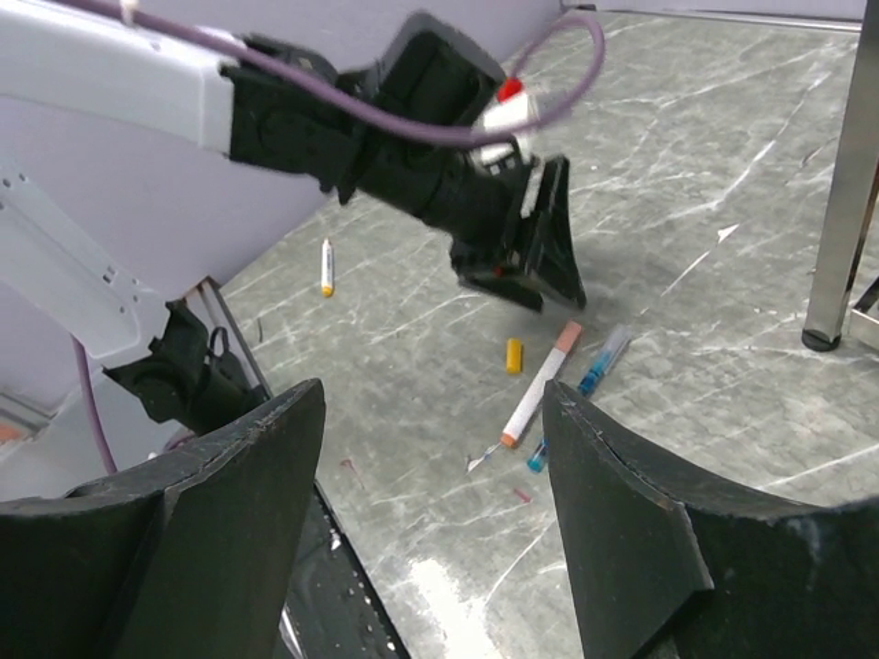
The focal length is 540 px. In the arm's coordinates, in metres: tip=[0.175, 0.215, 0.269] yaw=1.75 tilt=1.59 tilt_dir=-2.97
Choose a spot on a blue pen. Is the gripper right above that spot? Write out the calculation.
Blue pen: at (618, 339)
Going straight down, the gripper lands at: (622, 612)
Error right in the image ~ 0.037 m
Error up in the image ~ 0.200 m
Image right, in the arm's axes = (cos(yaw), sin(yaw)) = (cos(1.75), sin(1.75)) = (-0.178, 0.984)
Image up, in the arm's axes = (-sin(yaw), cos(yaw)) = (-0.984, -0.178)
Move = error right * image right + error up * image up = 0.037 * (-0.178, 0.984) + 0.200 * (-0.984, -0.178) = (-0.203, 0.001) m
Goal = tip + move = (0.175, 0.215) + (-0.203, 0.001) = (-0.028, 0.216) m
Length of the move = sqrt((-0.203)**2 + 0.001**2) = 0.203 m
Lined up (within 0.02 m)? 0.203 >= 0.02, so no
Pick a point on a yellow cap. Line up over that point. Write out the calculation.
Yellow cap: at (514, 346)
Going straight down, the gripper lands at: (622, 612)
Error right in the image ~ -0.051 m
Error up in the image ~ 0.218 m
Image right, in the arm's axes = (cos(yaw), sin(yaw)) = (cos(1.75), sin(1.75)) = (-0.178, 0.984)
Image up, in the arm's axes = (-sin(yaw), cos(yaw)) = (-0.984, -0.178)
Move = error right * image right + error up * image up = -0.051 * (-0.178, 0.984) + 0.218 * (-0.984, -0.178) = (-0.205, -0.089) m
Goal = tip + move = (0.175, 0.215) + (-0.205, -0.089) = (-0.030, 0.126) m
Length of the move = sqrt((-0.205)**2 + (-0.089)**2) = 0.223 m
Lined up before the move (within 0.02 m)? 0.223 >= 0.02, so no
